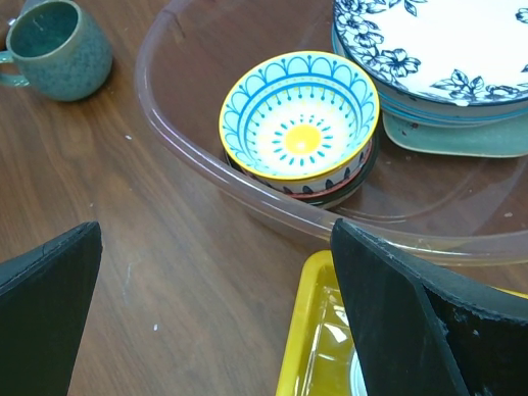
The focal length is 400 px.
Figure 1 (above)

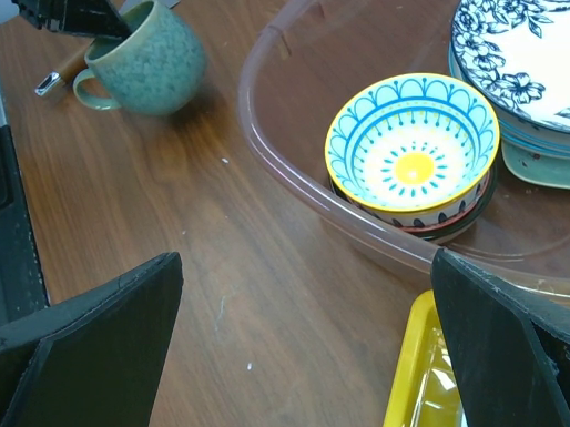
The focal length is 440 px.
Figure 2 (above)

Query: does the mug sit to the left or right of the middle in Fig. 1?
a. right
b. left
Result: b.
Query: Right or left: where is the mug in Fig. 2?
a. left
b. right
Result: a.
